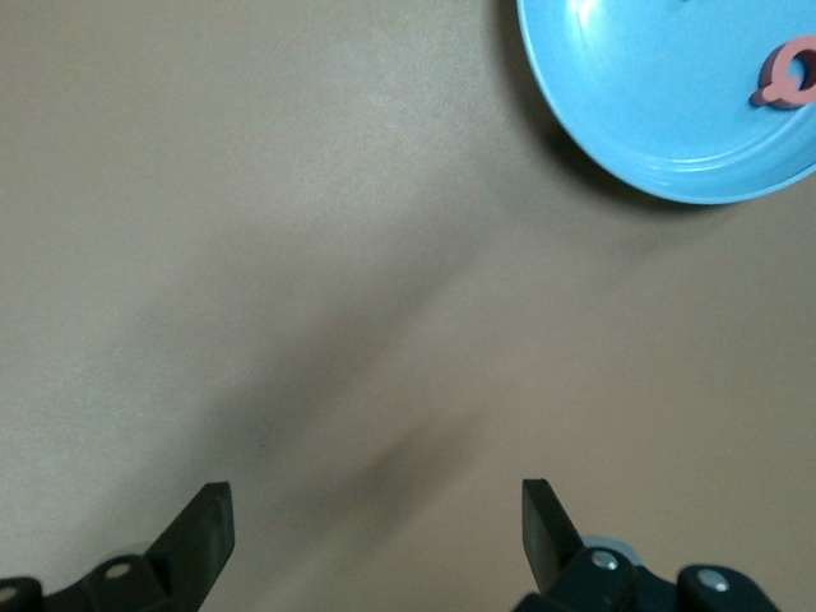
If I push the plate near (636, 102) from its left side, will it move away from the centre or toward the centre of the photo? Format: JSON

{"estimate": "away from the centre"}

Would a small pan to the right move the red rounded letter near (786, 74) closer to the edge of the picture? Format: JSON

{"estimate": "no"}

